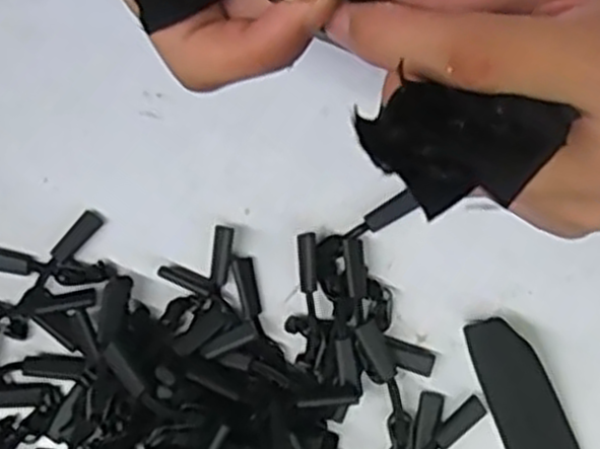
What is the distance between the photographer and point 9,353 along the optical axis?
332 mm

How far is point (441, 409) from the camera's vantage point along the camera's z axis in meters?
0.317

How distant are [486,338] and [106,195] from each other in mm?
169

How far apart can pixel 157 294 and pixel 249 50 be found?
159 millimetres

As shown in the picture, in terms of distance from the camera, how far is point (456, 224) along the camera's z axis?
0.330 m

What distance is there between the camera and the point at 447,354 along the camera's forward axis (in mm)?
322

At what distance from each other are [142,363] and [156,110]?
0.109 meters

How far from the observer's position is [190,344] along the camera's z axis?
0.315 meters

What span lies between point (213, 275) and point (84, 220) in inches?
2.39

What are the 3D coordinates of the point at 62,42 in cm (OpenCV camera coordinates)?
(-10.8, -8.3, 35.2)

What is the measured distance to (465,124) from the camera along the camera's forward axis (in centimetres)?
16.0

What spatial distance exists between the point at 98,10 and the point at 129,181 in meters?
0.082

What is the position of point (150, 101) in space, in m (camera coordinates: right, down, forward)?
(-0.066, -0.055, 0.345)

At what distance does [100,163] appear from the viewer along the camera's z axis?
0.342m

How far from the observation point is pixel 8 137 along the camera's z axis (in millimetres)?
350

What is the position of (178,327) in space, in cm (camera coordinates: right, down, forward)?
(-4.9, 4.1, 32.7)

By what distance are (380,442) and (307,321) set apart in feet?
0.179

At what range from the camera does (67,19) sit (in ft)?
1.161
